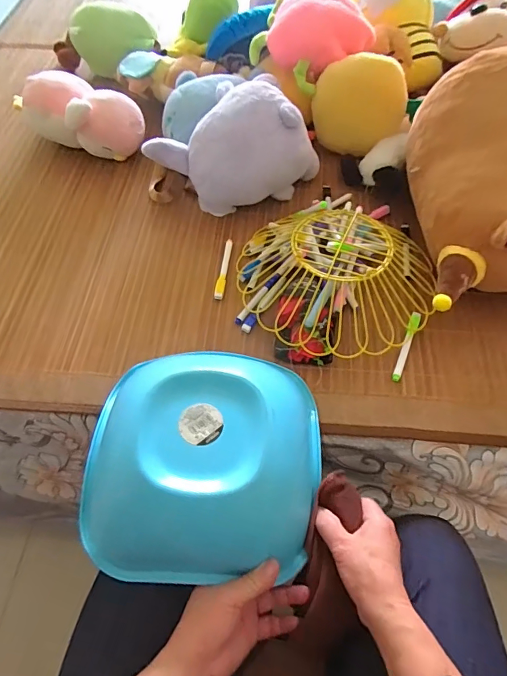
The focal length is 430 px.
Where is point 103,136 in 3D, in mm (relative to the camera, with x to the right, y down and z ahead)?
(-260, -349, 738)

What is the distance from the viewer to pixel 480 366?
57.0cm

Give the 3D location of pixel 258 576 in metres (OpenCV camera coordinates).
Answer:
(0.005, 0.227, 0.406)

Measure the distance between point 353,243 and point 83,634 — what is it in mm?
569

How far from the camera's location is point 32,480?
60.1 cm

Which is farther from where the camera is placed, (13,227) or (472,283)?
(13,227)

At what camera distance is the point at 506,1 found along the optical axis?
2.517 feet

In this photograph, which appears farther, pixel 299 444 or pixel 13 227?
pixel 13 227

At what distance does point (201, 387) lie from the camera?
449 mm

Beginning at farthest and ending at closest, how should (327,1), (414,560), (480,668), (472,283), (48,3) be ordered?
(48,3) → (327,1) → (472,283) → (414,560) → (480,668)

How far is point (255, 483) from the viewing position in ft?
1.32

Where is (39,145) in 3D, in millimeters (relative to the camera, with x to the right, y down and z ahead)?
(-411, -371, 817)

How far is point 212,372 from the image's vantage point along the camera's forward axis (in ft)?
1.51

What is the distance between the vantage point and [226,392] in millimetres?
448

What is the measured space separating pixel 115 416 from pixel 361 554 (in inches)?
11.22

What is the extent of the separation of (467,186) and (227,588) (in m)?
0.54

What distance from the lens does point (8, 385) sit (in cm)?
55.8

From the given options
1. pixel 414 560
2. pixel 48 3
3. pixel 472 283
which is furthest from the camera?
pixel 48 3

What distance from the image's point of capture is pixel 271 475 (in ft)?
1.36

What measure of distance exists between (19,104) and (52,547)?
0.88 meters

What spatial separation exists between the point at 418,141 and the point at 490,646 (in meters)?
0.62

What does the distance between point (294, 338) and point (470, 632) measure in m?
0.36

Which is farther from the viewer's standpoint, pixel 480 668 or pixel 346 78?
pixel 346 78
